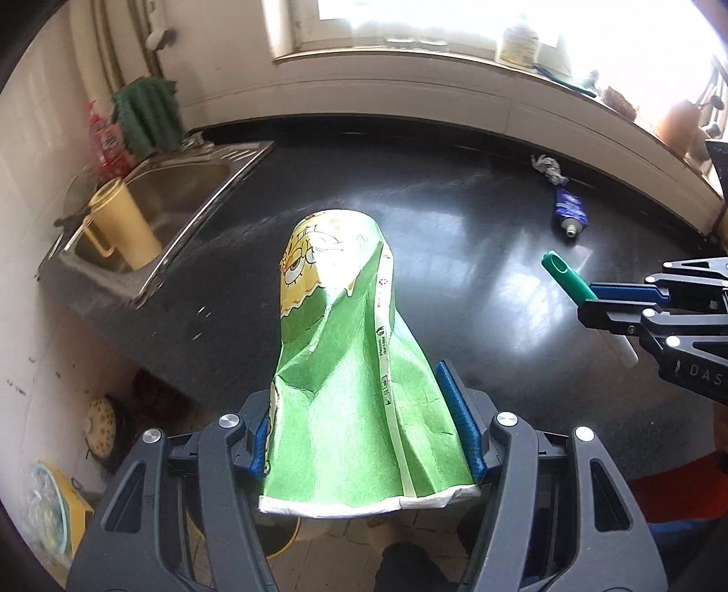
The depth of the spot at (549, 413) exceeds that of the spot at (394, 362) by 9 cm.
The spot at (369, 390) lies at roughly 9 cm from the camera.
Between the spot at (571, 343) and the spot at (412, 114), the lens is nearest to the spot at (571, 343).
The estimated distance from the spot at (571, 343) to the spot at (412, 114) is 45 cm.
